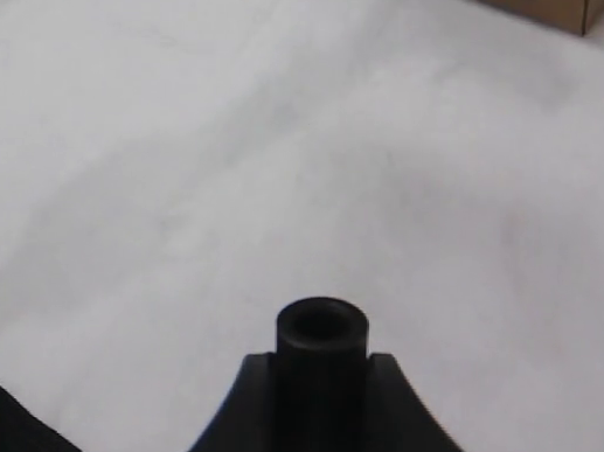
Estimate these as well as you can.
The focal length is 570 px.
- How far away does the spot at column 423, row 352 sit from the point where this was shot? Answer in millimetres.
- About 332 millimeters
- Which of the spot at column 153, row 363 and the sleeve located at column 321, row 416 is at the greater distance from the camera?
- The spot at column 153, row 363
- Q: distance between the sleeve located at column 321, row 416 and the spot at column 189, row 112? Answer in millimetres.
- About 384 millimeters
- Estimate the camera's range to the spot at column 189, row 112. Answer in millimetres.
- About 456 millimeters
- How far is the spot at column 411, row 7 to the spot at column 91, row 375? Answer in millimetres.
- About 342 millimeters
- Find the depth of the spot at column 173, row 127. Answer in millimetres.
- About 457 millimeters
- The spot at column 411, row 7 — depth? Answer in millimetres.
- About 410 millimeters
